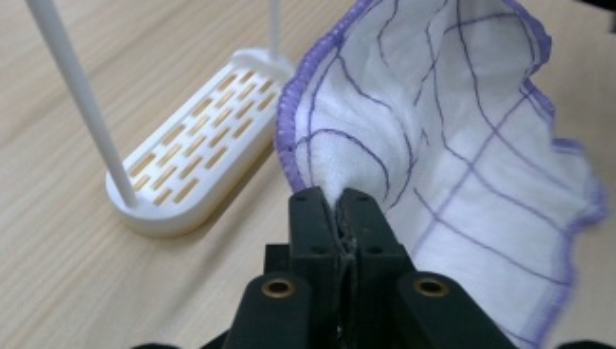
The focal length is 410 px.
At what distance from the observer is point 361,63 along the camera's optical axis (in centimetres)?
18.6

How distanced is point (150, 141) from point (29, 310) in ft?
0.400

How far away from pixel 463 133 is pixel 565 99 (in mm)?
139

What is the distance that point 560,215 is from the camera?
282 millimetres

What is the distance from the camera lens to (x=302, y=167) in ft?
0.488

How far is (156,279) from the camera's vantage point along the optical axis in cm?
23.4

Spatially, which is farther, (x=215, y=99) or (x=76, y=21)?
(x=76, y=21)

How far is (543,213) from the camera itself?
282 mm

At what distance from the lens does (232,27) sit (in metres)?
0.378

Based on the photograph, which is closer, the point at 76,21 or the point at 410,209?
the point at 410,209

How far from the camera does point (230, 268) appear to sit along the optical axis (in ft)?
0.797

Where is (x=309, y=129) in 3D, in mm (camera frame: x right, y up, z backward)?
(1, 17, -162)

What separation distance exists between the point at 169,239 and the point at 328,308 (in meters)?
0.191

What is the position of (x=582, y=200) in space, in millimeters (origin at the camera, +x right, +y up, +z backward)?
(191, -18, -289)

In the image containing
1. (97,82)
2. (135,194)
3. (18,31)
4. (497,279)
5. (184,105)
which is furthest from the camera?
(18,31)

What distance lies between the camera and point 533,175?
11.49 inches

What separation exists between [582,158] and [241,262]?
263 mm

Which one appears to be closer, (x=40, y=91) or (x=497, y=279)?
(x=497, y=279)

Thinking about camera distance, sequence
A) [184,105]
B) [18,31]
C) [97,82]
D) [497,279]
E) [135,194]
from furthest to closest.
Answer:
[18,31], [97,82], [184,105], [497,279], [135,194]

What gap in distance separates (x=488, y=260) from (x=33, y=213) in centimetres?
28.8

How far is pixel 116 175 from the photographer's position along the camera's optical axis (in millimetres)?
206

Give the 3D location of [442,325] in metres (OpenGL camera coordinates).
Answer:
(0.021, -0.023, -0.063)
